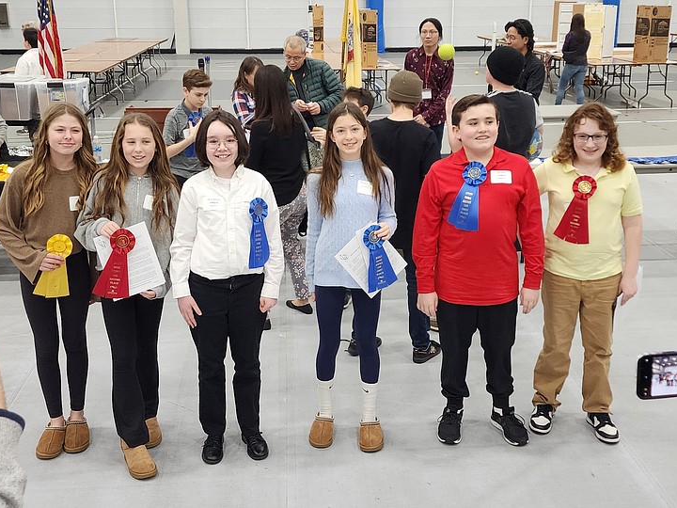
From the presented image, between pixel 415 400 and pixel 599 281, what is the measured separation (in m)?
1.11

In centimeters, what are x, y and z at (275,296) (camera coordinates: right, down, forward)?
(-26, 18, 320)

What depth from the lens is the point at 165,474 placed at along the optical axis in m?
3.26

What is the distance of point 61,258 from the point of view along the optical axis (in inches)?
123

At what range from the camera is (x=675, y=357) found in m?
1.87

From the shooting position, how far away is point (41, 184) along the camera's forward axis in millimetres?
3161

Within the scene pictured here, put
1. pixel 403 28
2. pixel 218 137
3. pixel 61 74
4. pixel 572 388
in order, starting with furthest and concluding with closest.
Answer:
pixel 403 28
pixel 61 74
pixel 572 388
pixel 218 137

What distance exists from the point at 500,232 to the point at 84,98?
4.11 metres

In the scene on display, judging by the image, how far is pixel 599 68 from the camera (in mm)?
16208

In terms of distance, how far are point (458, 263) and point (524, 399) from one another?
104 centimetres

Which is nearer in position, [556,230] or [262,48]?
[556,230]

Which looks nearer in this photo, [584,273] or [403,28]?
[584,273]

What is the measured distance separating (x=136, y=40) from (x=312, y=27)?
4.87 metres

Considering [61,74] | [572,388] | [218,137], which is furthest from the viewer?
[61,74]

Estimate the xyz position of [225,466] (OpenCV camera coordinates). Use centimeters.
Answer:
(-49, 92, 331)

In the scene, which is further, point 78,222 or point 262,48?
point 262,48

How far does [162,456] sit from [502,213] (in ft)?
5.98

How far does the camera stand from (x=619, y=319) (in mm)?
4029

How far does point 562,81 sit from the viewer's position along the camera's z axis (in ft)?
38.0

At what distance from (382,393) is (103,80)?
42.4 feet

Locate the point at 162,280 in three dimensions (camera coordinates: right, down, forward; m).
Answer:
(-0.71, 0.11, 3.08)

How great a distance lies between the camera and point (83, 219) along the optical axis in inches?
122

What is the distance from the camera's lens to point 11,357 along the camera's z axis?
431cm
